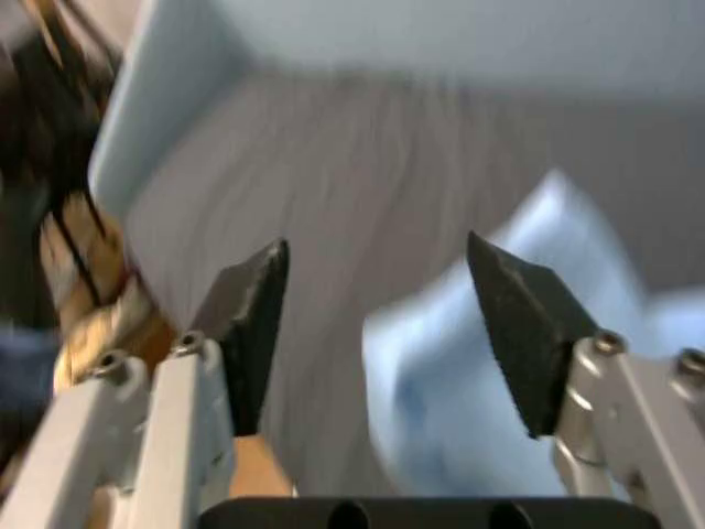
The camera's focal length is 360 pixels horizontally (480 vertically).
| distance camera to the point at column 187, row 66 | 110 centimetres |
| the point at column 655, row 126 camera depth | 46 centimetres |
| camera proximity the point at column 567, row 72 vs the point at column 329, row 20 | the point at column 567, row 72 |
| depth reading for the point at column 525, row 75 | 58 centimetres |
